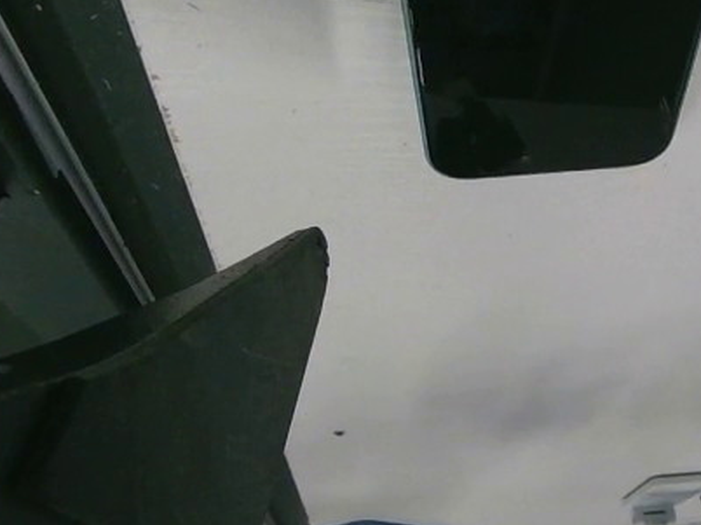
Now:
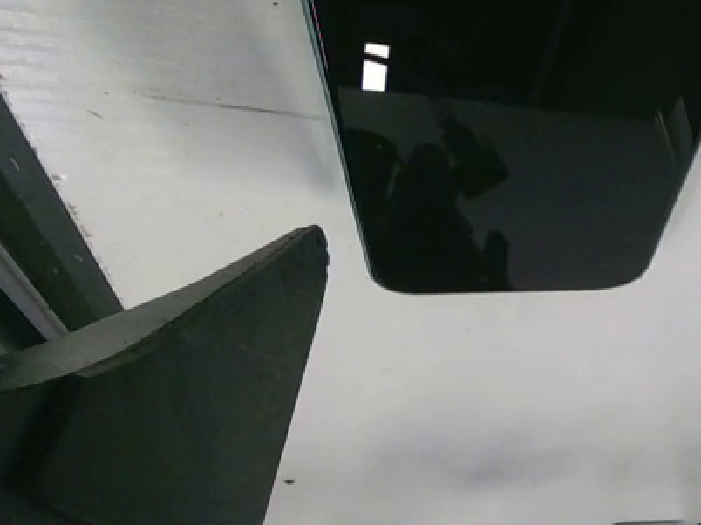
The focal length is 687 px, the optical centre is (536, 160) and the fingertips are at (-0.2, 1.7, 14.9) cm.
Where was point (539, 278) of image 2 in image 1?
[575, 157]
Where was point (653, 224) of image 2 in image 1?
[673, 88]
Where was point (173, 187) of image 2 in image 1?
[255, 83]
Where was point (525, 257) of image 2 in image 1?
[561, 136]
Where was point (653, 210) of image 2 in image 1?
[672, 70]
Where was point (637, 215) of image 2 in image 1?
[658, 75]
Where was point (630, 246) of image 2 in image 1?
[654, 111]
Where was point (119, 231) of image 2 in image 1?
[204, 134]
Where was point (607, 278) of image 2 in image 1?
[636, 156]
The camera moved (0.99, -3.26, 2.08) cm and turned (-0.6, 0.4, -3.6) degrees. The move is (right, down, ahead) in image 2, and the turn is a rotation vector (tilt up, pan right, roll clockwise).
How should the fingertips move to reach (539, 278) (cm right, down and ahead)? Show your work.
Same point in image 1: (575, 157)
Lens distortion: small
Corrected for the turn = (575, 157) rotated by (0.6, -0.4, 3.6) degrees = (571, 152)
Shift in y = 152 - 278 = -126 px
Pixels from centre = 152 - 160 = -8 px
Depth = (focal length · move down - pixels from centre · move ahead) / shift = (687 · (-3.26) - (-8) · 2.08) / (-126) = (-2239.62 - (-16.64)) / (-126) = -2222.98 / (-126) = 17.6 cm
Right of the camera = (x - centre x) · depth / focal length = (539 - 536) · 17.6 / 687 = 0.1 cm
Down from the camera = (y - centre y) · depth / focal length = (278 - 160) · 17.6 / 687 = 3.0 cm
Offset = (right, down, depth) - fingertips = (0.1, 3.0, 17.6) - (-0.2, 1.7, 14.9) = (0.3, 1.3, 2.7) cm
Between the fingers? no
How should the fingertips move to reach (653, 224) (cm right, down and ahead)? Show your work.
Same point in image 1: (673, 88)
Lens distortion: small
Corrected for the turn = (673, 88) rotated by (0.6, -0.4, 3.6) degrees = (673, 89)
Shift in y = 89 - 224 = -135 px
Pixels from centre = 89 - 160 = -71 px
Depth = (focal length · move down - pixels from centre · move ahead) / shift = (687 · (-3.26) - (-71) · 2.08) / (-135) = (-2239.62 - (-147.68)) / (-135) = -2091.94 / (-135) = 15.5 cm
Right of the camera = (x - centre x) · depth / focal length = (653 - 536) · 15.5 / 687 = 2.6 cm
Down from the camera = (y - centre y) · depth / focal length = (224 - 160) · 15.5 / 687 = 1.4 cm
Offset = (right, down, depth) - fingertips = (2.6, 1.4, 15.5) - (-0.2, 1.7, 14.9) = (2.8, -0.3, 0.6) cm
Between the fingers? maybe
